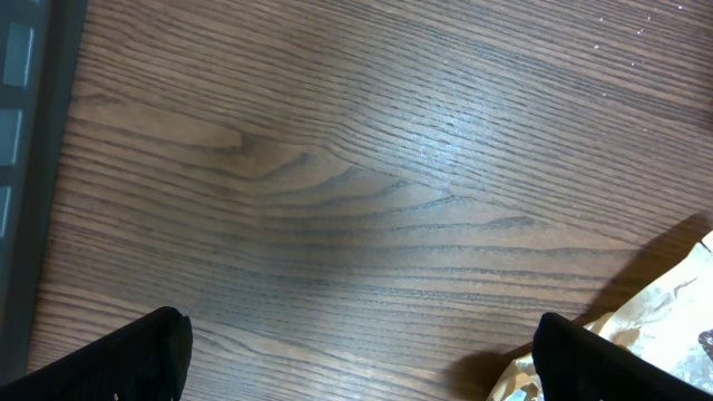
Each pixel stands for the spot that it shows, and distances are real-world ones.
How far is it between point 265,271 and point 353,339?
0.073 metres

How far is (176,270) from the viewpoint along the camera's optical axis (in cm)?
22.5

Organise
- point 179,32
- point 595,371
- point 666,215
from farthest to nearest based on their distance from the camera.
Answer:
point 666,215, point 179,32, point 595,371

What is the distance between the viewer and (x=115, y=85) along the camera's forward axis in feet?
0.677

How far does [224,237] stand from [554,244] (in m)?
0.209

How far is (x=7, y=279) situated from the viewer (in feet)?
0.603

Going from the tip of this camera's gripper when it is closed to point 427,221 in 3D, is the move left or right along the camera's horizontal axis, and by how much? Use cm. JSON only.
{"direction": "right", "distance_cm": 4.3}

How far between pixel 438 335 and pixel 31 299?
255 mm

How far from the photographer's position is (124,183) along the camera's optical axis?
0.215 meters

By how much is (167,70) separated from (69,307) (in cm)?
16.2

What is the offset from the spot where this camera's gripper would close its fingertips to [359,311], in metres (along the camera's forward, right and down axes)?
(0.139, 0.001, 0.037)

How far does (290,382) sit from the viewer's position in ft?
0.790

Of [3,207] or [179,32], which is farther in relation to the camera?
[179,32]

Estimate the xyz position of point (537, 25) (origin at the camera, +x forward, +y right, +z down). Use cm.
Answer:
(20.9, 10.4, -10.3)

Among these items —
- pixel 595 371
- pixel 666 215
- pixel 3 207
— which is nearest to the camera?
pixel 595 371

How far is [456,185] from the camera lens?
22.3 cm

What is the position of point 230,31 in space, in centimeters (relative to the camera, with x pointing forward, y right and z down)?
(20.4, -7.3, -9.6)

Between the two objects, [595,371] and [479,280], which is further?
[479,280]

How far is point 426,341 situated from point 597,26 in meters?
0.220

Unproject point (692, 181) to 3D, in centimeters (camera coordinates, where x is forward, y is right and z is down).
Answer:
(22.8, 21.2, -1.3)

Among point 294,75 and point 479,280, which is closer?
point 294,75

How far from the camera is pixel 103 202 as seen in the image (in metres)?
0.217

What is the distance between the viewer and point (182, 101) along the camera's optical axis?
209 millimetres

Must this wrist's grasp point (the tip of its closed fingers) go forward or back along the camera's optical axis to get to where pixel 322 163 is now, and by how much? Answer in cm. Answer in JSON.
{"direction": "forward", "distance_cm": 12.3}

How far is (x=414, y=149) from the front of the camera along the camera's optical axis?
218mm

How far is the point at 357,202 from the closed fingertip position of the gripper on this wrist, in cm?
13.2

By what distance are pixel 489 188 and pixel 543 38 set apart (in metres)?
0.093
